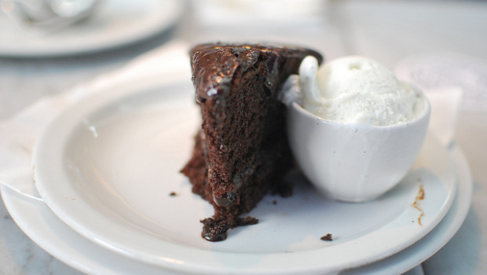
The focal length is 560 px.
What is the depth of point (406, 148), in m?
0.303
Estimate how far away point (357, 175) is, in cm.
30.7
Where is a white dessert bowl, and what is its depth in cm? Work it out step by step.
Position in the image: (355, 152)
Endpoints: (292, 151), (419, 151)
Apparent size = 419 - 292 = 127 px
Real size: about 6.9 cm
Depth = focal length * real size / apparent size = 560 * 6.9 / 127 = 30.4 cm
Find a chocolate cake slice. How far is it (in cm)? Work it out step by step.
Position in the image: (239, 129)
Endpoints: (224, 239), (250, 45)
Apparent size = sqrt((250 - 224)^2 + (239 - 45)^2) = 196 px
Real size: about 10.6 cm
Depth = focal length * real size / apparent size = 560 * 10.6 / 196 = 30.3 cm
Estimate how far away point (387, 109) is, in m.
0.302
